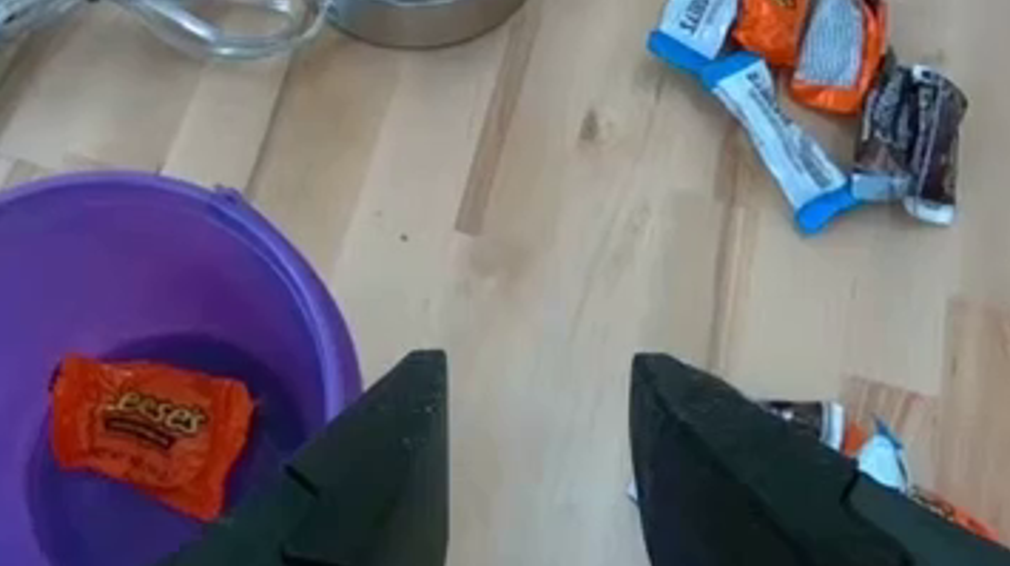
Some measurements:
Would you mind estimating how wide the orange-wrapped candy located at x=152, y=419 is? (in cm) 4.5
How big is the orange-wrapped candy located at x=152, y=419 along its longest side? (in cm) 7.3
